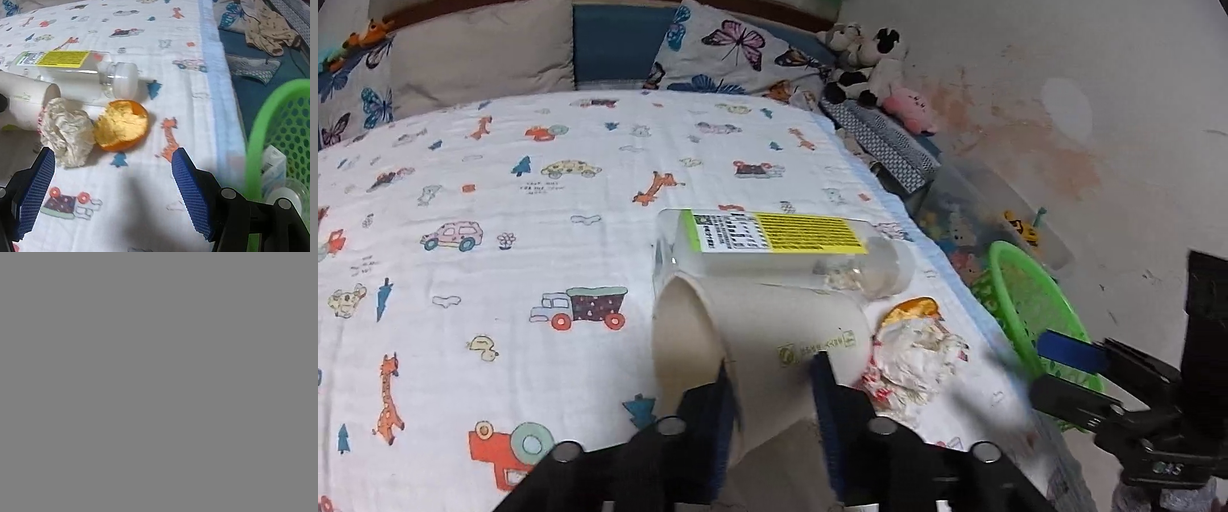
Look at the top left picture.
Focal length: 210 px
the crumpled tissue at 67,133 ↔ point 224,144 distance (cm) = 14.4
point 253,116 distance from lens (cm) = 57.6
straight-line distance point 253,116 to point 253,33 (cm) = 44.7
depth of the crumpled tissue at 67,133 (cm) = 16.0
Euclidean distance point 106,88 to point 26,42 (cm) = 27.3
camera-to-point 253,33 distance (cm) = 78.9
spatial distance point 53,85 to point 261,213 (cm) = 20.6
